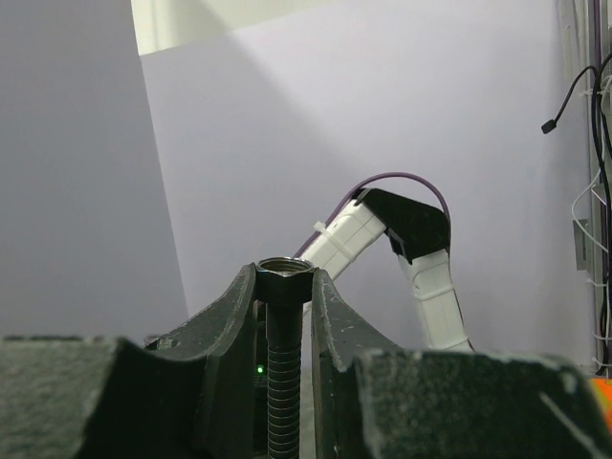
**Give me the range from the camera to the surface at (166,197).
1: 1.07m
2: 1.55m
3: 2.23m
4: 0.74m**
1: 1.07m

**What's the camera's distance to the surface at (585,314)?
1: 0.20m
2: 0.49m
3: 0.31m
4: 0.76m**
4: 0.76m

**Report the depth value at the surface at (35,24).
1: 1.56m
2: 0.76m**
2: 0.76m

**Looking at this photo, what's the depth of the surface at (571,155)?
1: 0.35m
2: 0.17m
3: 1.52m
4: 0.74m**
4: 0.74m

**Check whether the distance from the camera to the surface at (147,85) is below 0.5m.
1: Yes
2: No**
2: No

